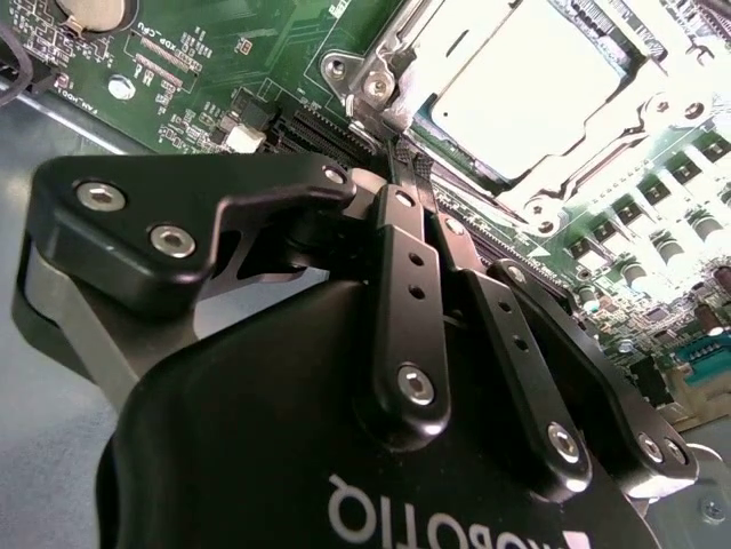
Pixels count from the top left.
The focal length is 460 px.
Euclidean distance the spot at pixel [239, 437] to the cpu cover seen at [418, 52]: 4.3 inches
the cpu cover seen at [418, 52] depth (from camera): 4.9 inches
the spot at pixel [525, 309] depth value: 4.7 inches
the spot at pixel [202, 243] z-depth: 3.1 inches
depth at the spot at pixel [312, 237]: 4.6 inches
